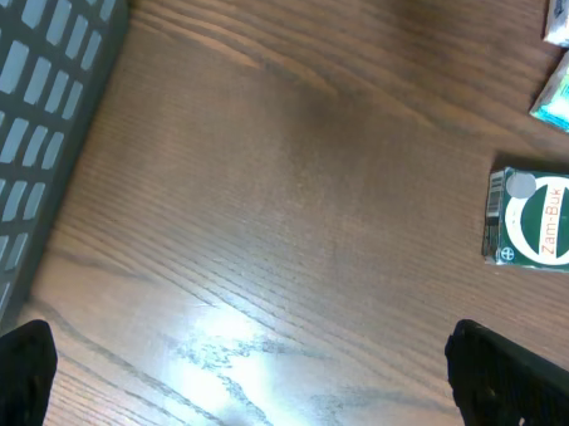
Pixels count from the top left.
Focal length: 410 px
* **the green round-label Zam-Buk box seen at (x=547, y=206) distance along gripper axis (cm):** 15.9
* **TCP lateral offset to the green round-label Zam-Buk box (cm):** 19.2 to the right
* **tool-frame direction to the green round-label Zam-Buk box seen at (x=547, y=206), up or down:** down
